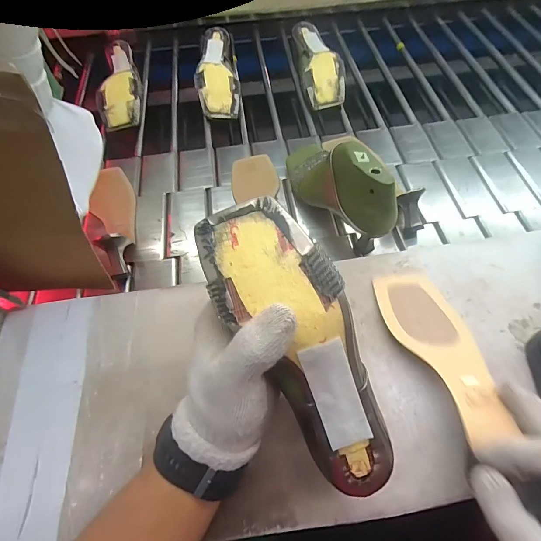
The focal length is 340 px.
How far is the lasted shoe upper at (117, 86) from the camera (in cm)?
65.3
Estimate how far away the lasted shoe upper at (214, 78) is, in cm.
66.3
